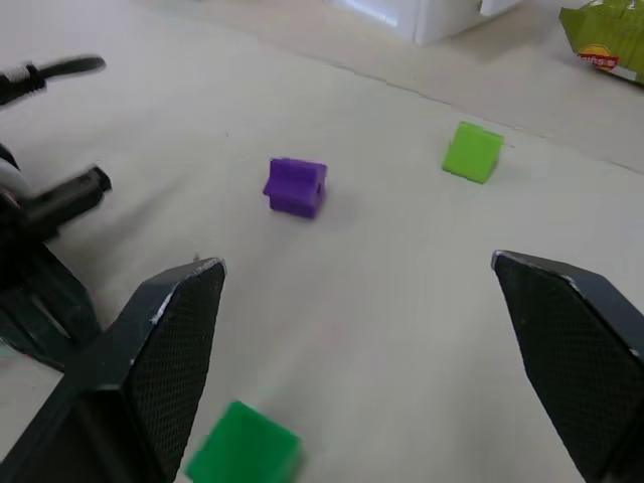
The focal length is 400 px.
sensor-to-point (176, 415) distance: 2.8in
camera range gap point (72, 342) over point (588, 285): 3.3in
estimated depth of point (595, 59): 12.1in
